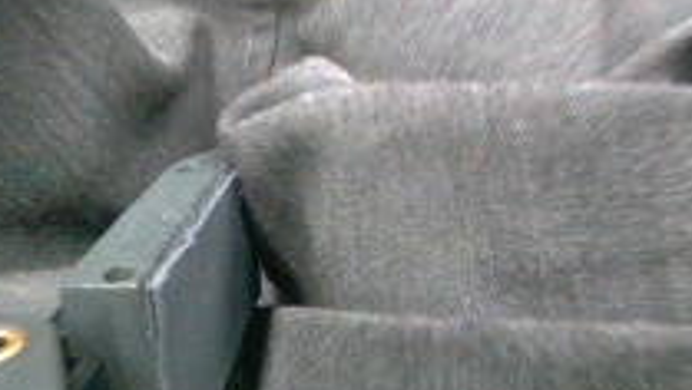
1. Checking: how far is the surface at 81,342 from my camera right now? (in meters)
The depth is 0.074 m.
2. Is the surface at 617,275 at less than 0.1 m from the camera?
Yes
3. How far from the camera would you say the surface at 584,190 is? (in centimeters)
The surface at 584,190 sits about 7.2 cm away.
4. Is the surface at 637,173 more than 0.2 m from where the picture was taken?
No
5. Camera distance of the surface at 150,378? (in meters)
It's about 0.074 m away.
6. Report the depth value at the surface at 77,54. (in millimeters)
Roughly 126 mm from the viewpoint.
